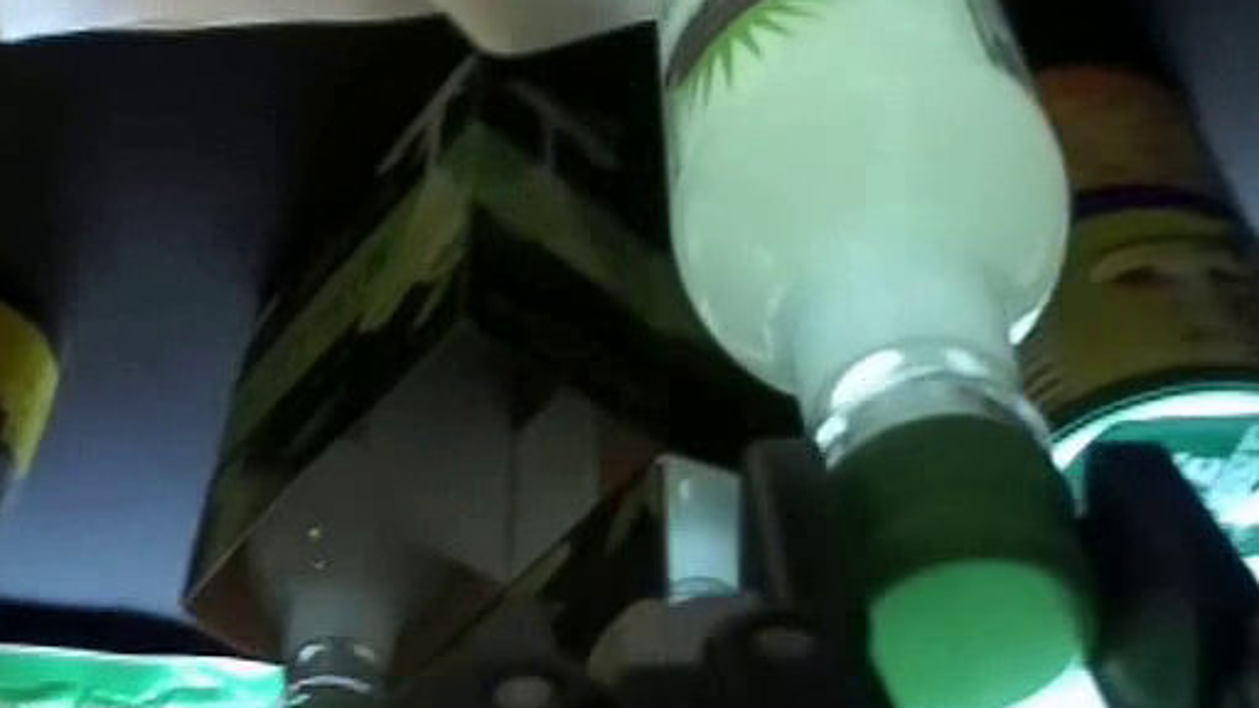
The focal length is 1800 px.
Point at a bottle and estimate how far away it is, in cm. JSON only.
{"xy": [864, 161], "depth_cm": 19.8}
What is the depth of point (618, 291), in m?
0.41
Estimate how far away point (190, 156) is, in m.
0.46
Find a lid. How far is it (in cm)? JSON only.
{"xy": [952, 492], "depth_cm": 16.0}
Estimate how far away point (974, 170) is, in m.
0.20
